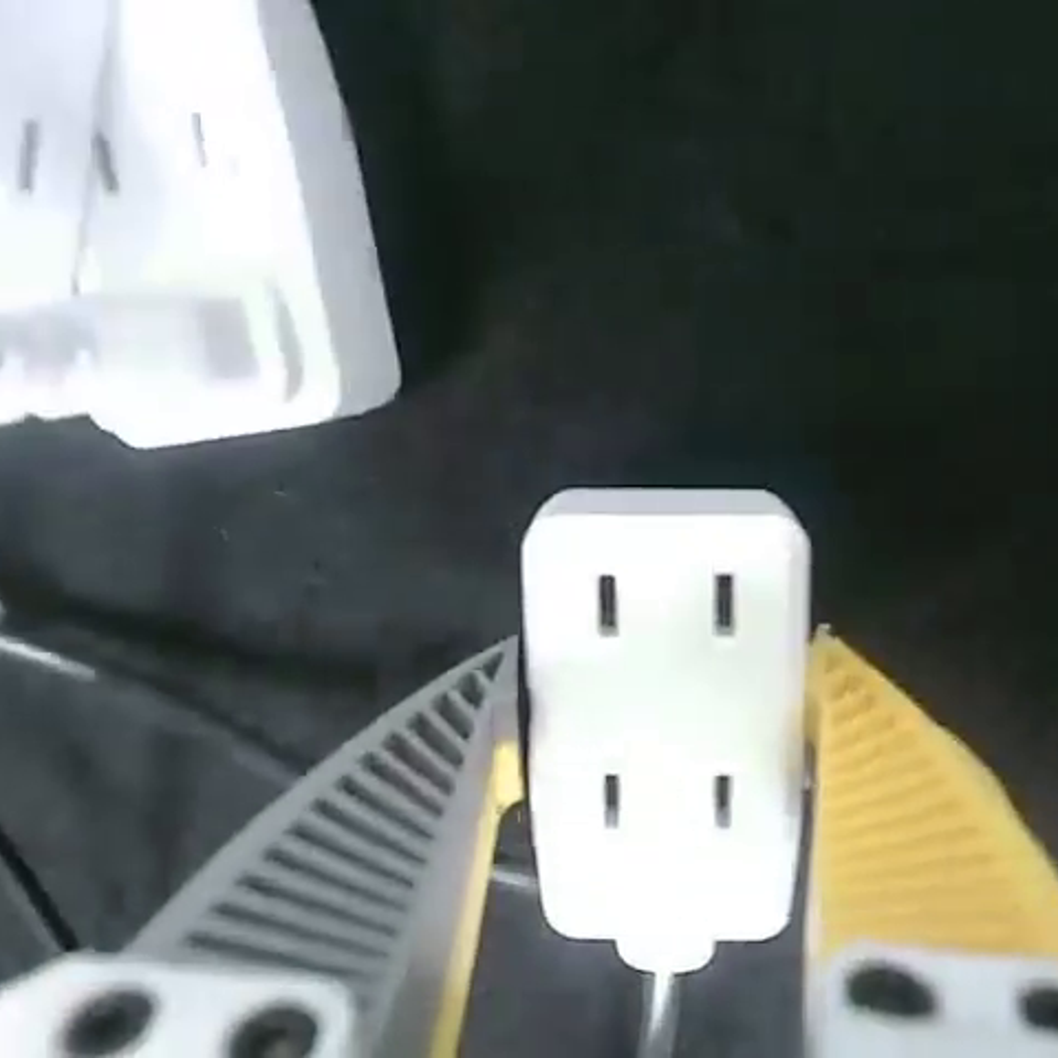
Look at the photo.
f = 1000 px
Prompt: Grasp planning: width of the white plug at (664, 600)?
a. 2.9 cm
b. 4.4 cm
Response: a

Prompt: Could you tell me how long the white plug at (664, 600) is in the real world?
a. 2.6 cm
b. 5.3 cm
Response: b

